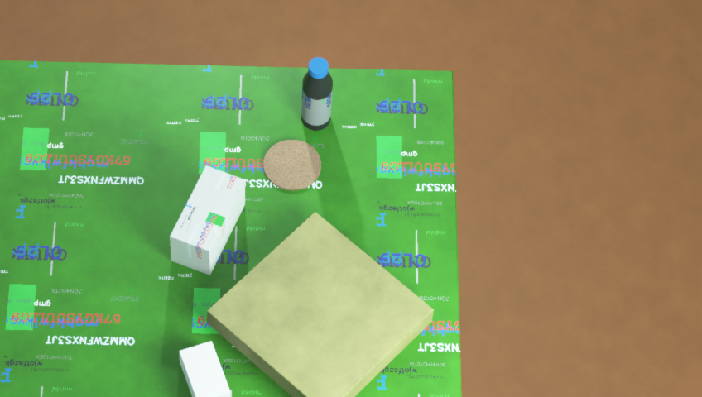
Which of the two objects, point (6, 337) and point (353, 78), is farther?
point (353, 78)

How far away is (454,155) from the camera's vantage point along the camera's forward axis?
3406 mm

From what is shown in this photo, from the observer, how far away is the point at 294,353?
125.10 inches

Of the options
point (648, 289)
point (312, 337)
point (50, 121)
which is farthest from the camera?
point (648, 289)

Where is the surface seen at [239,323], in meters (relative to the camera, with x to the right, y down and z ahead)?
(-0.162, 0.183, 3.198)

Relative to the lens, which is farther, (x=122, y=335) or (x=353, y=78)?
(x=353, y=78)

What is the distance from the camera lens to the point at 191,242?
10.570ft

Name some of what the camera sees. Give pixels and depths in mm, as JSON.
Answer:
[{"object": "bottle", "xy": [316, 95], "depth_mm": 3331}, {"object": "box", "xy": [207, 220], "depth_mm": 3242}]

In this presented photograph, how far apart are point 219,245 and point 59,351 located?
0.937 feet

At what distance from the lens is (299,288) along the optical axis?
3.231 m

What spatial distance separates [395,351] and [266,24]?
147.1 cm

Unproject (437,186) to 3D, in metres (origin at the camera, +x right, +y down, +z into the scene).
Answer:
(0.133, -0.018, 3.376)

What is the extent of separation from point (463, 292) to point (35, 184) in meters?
1.149

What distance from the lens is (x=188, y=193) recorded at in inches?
131.95

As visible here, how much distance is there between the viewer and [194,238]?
3.226 metres

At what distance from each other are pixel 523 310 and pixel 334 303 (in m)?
1.067

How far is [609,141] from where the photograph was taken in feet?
14.514

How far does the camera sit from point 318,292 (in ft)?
10.594
